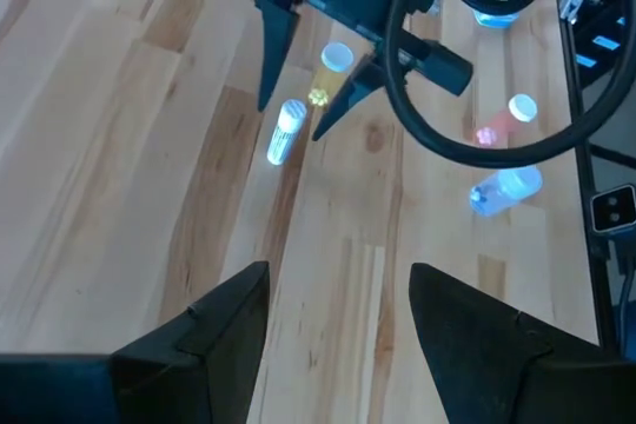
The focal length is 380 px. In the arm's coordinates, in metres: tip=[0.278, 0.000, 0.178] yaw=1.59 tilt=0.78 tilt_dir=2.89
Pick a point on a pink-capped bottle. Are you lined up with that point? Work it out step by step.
Pink-capped bottle: at (517, 116)
Spot straight below the gripper: (260, 338)
Offset right in the image ≈ 0.223 m
Offset up in the image ≈ 0.200 m
Image right, in the arm's axes = (cos(yaw), sin(yaw)) = (cos(1.59), sin(1.59)) = (-0.019, 1.000)
Image up, in the arm's axes = (-sin(yaw), cos(yaw)) = (-1.000, -0.019)
Move = offset right · image right + offset up · image up = 0.223 · (-0.019, 1.000) + 0.200 · (-1.000, -0.019) = (-0.204, 0.219) m
New position = tip + move = (0.278, 0.000) + (-0.204, 0.219) = (0.074, 0.219) m
Length of the move = √((-0.204)² + 0.219²) = 0.299 m
Lined up (within 0.02 m)? 0.299 ≥ 0.02, so no
